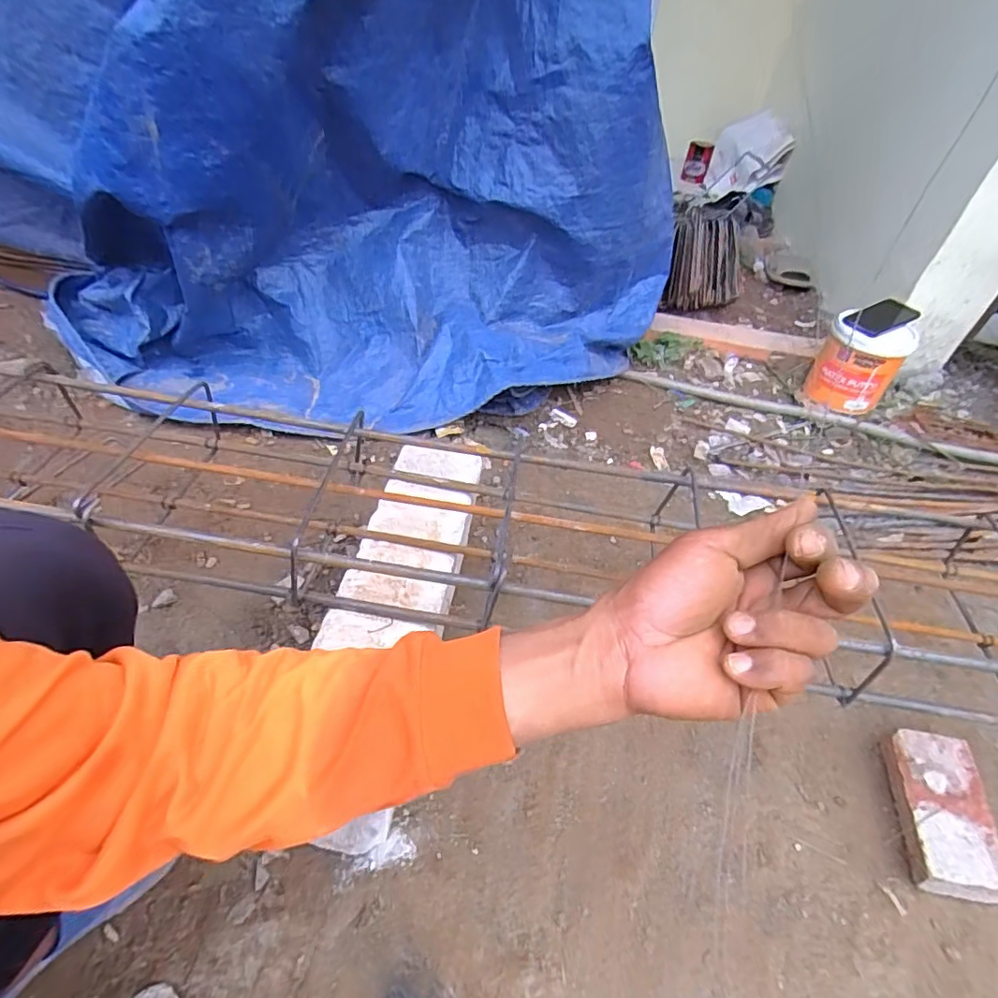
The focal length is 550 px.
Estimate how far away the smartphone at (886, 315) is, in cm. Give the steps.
Edges: (842, 321), (920, 313)
Physical span across the view ≈ 16.5 cm
Apparent span = √((920 − 842)² + (321 − 313)²) = 78 px
Distance = focal length × physical span ÷ apparent span = 550 × 16.5 ÷ 78 = 116.3 cm
